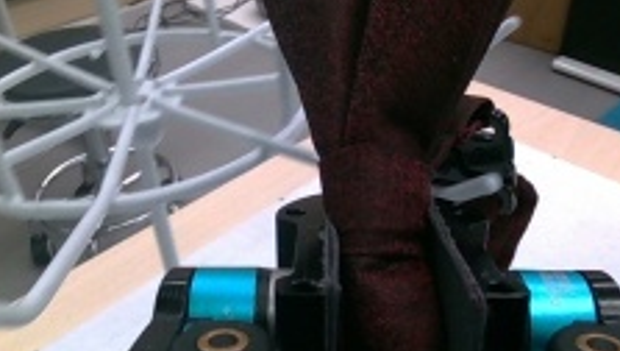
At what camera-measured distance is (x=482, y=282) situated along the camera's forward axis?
8.0cm

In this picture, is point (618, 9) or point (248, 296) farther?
point (618, 9)

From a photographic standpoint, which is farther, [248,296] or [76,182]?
[76,182]

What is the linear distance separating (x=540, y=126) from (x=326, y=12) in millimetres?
534

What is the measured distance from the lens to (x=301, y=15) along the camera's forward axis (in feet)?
0.308

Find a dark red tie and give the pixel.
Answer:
(382, 65)

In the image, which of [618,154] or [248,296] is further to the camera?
[618,154]

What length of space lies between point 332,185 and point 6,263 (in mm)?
1509

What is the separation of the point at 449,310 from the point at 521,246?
356 mm

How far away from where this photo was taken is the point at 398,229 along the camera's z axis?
9.3 centimetres

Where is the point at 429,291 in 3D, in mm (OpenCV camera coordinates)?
(18, 18, 90)

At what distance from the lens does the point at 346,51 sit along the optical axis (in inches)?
3.62

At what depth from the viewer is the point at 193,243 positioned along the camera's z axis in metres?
0.445

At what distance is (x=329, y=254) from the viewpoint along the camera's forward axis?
0.087 metres

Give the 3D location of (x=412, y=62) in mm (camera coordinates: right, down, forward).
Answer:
(15, -16, 90)

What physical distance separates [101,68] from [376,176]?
1.127 meters

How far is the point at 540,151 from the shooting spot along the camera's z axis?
0.515 meters

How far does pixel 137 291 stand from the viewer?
0.391 m
